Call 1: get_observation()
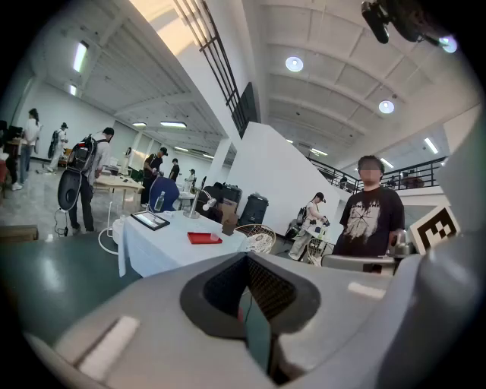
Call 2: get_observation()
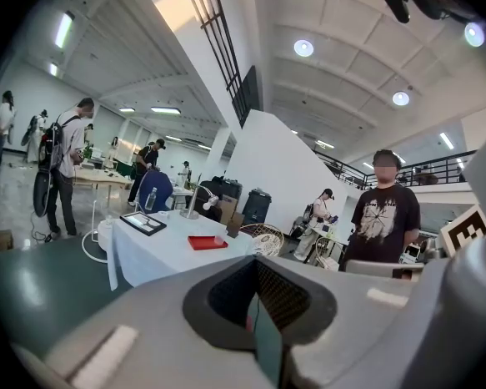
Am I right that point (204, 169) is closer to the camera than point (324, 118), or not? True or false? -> True
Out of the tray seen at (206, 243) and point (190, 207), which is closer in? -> The tray seen at (206, 243)
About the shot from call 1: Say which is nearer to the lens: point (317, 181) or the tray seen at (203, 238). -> The tray seen at (203, 238)
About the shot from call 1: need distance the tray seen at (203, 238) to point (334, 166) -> 8.12 m
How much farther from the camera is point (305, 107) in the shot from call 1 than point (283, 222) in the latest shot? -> 0.57 m
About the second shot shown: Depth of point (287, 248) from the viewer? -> 2.80 m
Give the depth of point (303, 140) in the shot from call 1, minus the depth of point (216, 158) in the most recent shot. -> 3.05 m
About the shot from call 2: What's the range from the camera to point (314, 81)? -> 3.16 m
